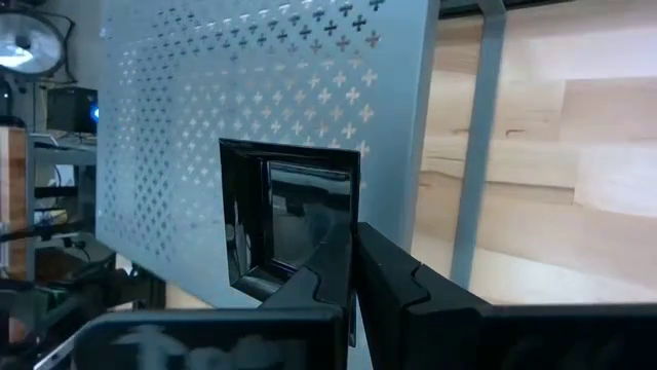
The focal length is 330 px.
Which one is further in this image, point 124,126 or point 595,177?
point 124,126

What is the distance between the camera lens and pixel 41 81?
115.57 inches

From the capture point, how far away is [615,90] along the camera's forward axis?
0.703 feet

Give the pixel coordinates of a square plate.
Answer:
[293,222]

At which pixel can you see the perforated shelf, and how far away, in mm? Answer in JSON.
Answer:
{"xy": [266, 83], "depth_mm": 188}

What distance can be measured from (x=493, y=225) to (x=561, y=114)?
9.3 cm

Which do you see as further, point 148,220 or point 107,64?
point 107,64

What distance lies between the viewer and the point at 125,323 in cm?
3.3

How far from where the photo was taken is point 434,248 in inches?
11.34

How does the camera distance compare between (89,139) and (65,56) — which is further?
(65,56)

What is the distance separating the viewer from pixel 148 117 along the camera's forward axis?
0.868ft

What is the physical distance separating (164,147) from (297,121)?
132 mm

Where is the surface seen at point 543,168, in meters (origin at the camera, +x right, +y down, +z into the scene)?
(0.157, -0.010, 0.239)

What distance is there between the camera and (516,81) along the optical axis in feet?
0.810

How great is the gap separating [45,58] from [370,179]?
3.663m

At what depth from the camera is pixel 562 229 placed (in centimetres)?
23.4

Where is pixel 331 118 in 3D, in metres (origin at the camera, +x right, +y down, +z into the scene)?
(0.002, -0.031, 0.162)

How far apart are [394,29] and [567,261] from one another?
20.8 centimetres

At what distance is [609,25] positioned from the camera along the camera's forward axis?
21.4 cm
